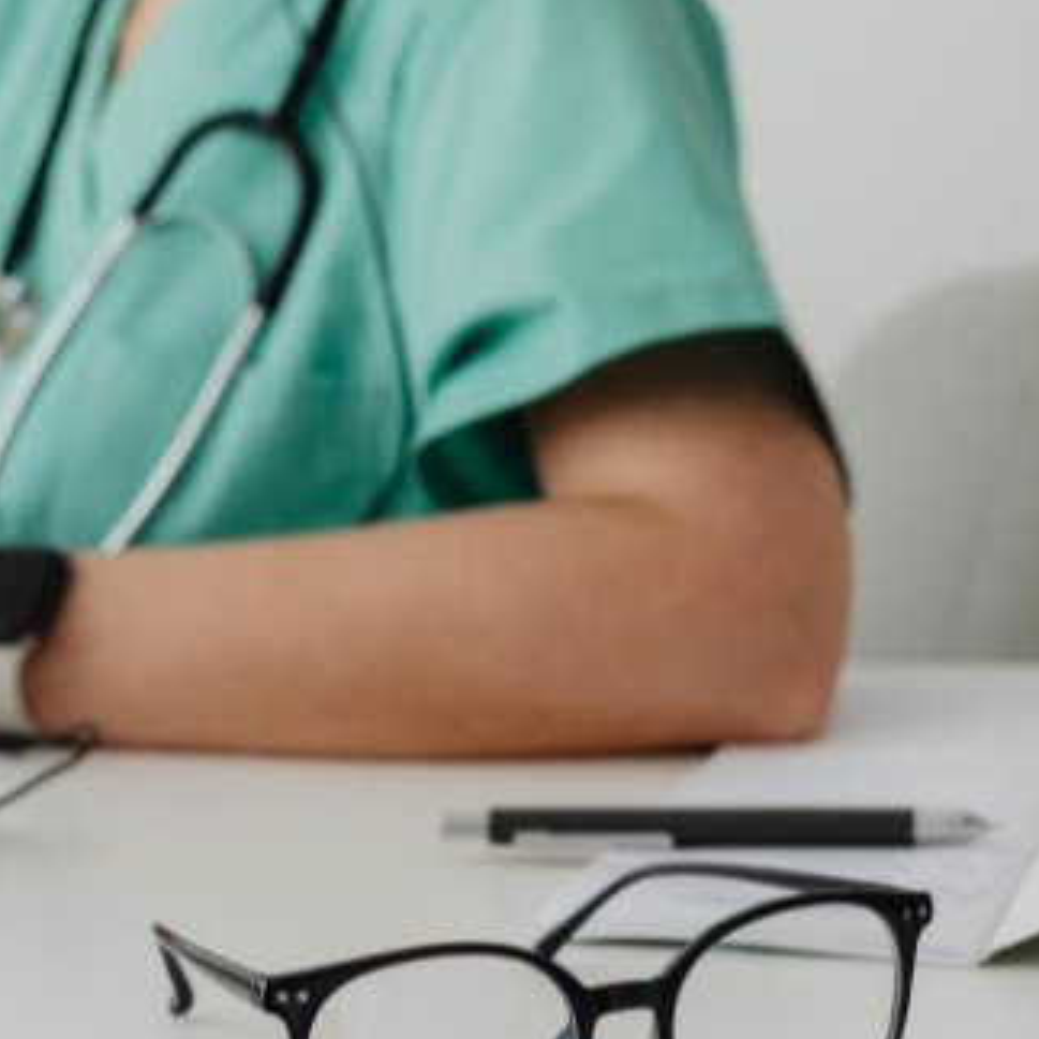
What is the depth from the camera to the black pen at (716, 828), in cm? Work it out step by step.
Edges: (443, 828), (986, 828)
Physical span parallel to the image plane ≈ 13.9 cm
Span in the image = 986 - 443 = 543 px
Focal length ≈ 2280 px
Depth = focal length * physical span / span in the image = 2280 * 13.9 / 543 = 58.4 cm
